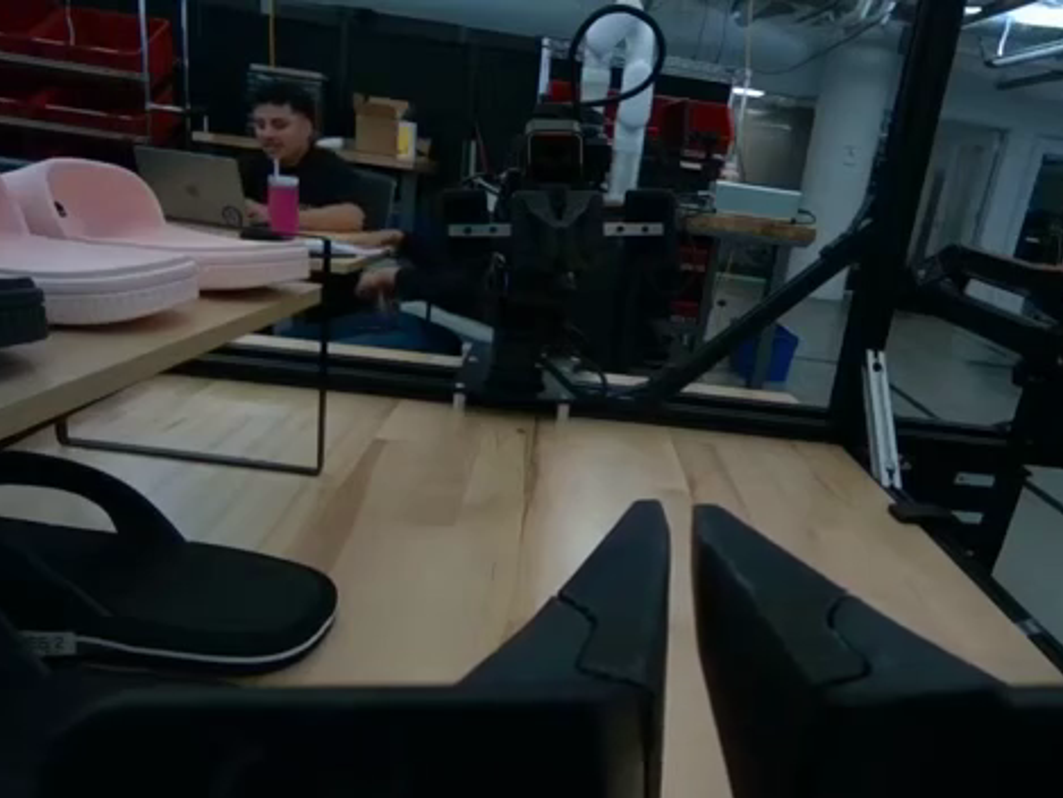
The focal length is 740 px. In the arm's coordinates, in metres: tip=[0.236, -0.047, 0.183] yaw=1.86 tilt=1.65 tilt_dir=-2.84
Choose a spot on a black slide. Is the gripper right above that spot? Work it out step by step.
Black slide: pixel (132, 597)
Going straight down, the gripper lands: below the image
Gap right in the image ≈ -0.224 m
Gap up in the image ≈ 0.225 m
Image right, in the arm's axes = (cos(yaw), sin(yaw)) = (cos(1.86), sin(1.86)) = (-0.285, 0.958)
Image up, in the arm's axes = (-sin(yaw), cos(yaw)) = (-0.958, -0.285)
Move = gap right × image right + gap up × image up = -0.224 × (-0.285, 0.958) + 0.225 × (-0.958, -0.285) = (-0.152, -0.279) m
Goal = tip + move = (0.236, -0.047) + (-0.152, -0.279) = (0.084, -0.326) m
Distance to move = √((-0.152)² + (-0.279)²) = 0.318 m
Lined up (within 0.02 m)? 0.318 ≥ 0.02, so no
